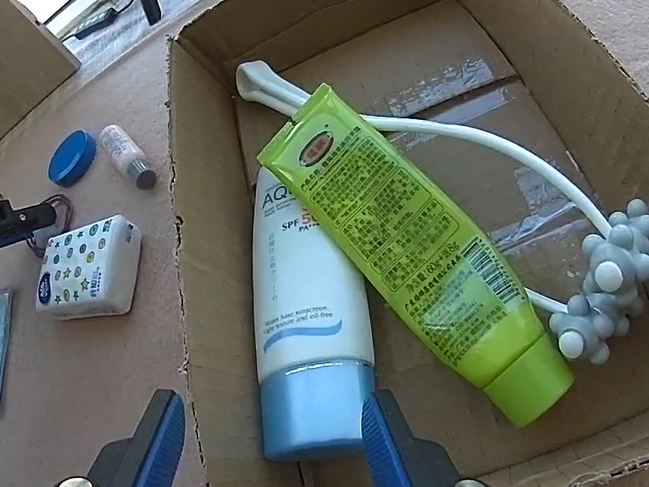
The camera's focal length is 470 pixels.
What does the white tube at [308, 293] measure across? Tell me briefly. 4.4 cm or so.
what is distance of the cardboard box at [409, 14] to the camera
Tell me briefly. Maybe 23.5 cm.
